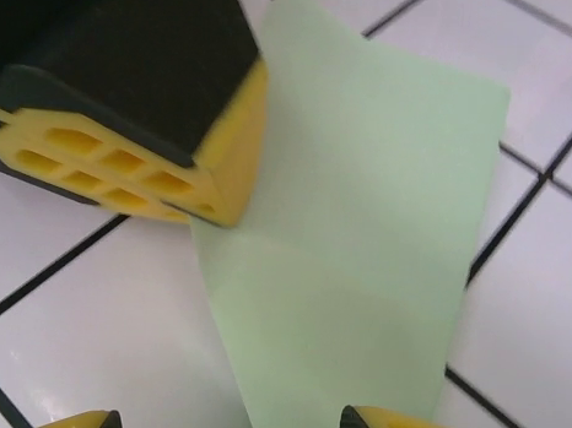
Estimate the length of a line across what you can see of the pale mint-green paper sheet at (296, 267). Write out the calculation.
Physical span ≈ 9.0 cm
Opposite edges: (196, 242), (458, 307)
Apparent span = √((458 − 196)² + (307 − 242)²) = 270 px
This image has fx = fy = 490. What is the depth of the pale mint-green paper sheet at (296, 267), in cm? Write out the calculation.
Depth = focal length × physical span ÷ apparent span = 490 × 9.0 ÷ 270 = 16.3 cm
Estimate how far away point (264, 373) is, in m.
0.144
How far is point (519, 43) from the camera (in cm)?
23.5
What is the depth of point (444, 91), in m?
0.209
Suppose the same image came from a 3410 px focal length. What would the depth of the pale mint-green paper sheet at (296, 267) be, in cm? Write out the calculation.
Depth = focal length × physical span ÷ apparent span = 3410 × 9.0 ÷ 270 = 113.7 cm
